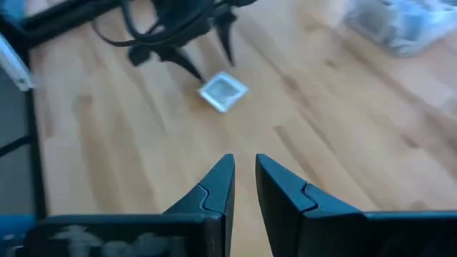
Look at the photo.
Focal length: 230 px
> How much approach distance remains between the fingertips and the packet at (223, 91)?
Something like 24.9 cm.
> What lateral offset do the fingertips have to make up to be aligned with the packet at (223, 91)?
Should be 1.7 cm to the left.
